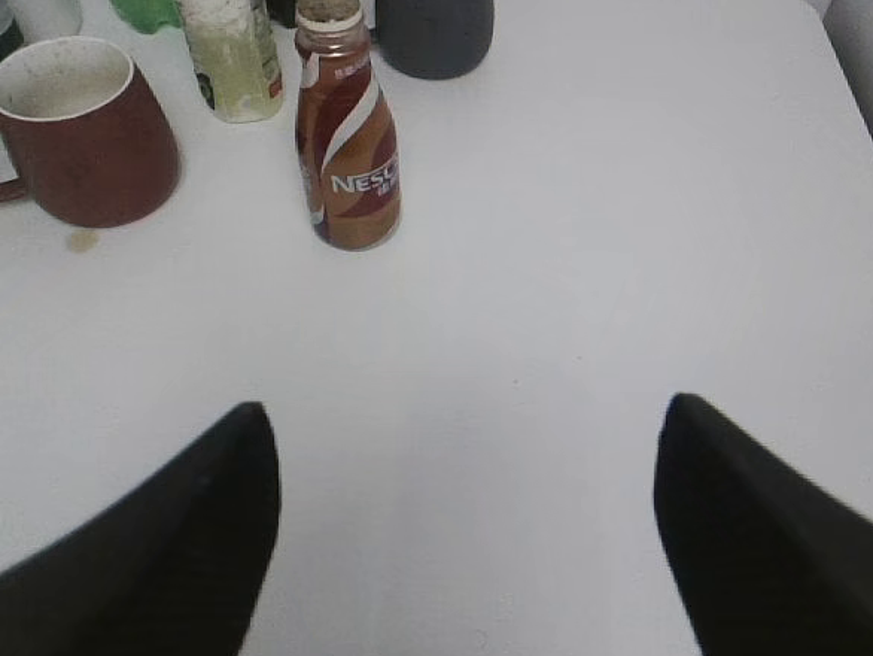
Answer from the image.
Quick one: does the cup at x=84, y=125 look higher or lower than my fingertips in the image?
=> higher
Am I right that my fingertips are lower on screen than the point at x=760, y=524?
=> nope
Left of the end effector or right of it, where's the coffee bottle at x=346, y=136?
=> left
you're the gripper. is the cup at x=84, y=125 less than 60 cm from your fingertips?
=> yep
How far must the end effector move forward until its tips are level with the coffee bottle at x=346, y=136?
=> 28.2 cm
